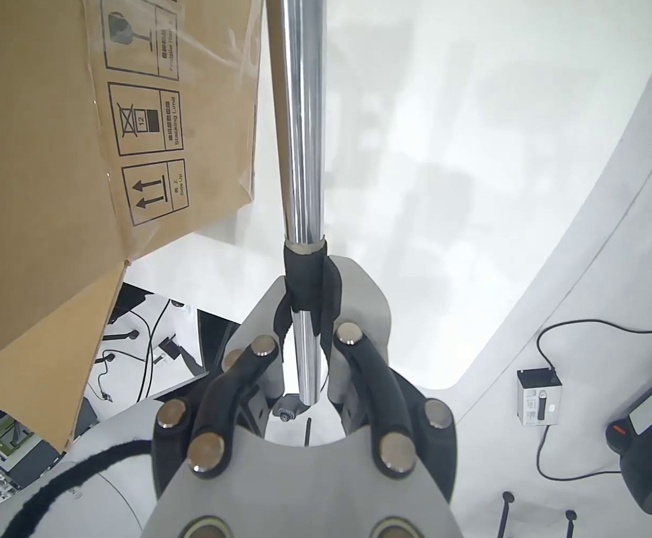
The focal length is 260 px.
The distance from the camera to the spot at (364,37) is 7.7 inches.
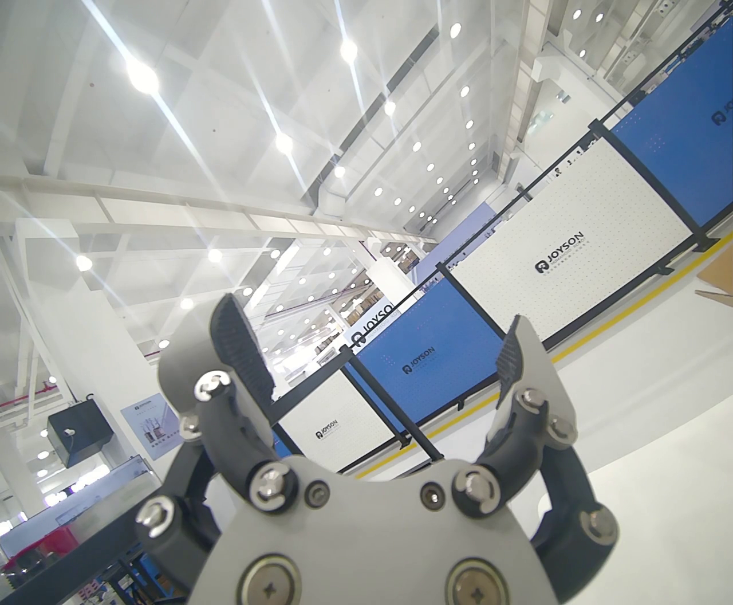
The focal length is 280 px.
The distance from the camera to the spot at (401,416) is 26.3 inches.
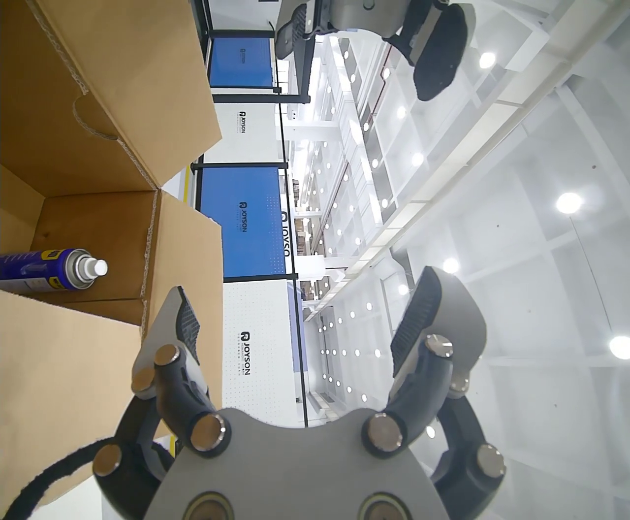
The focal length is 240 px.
The distance from the camera to the spot at (107,190) is 11.7 inches.
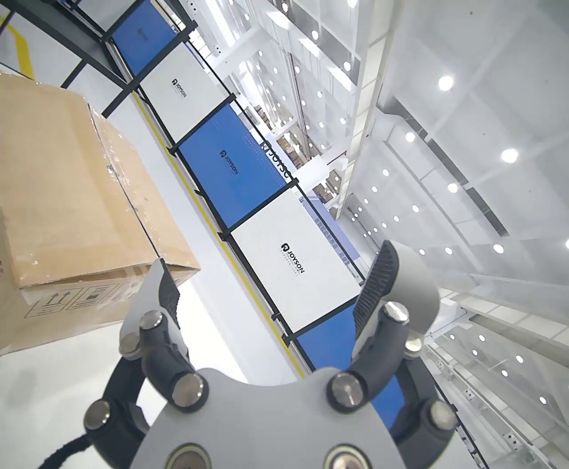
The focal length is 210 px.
The distance from the camera to the spot at (80,133) is 10.8 inches.
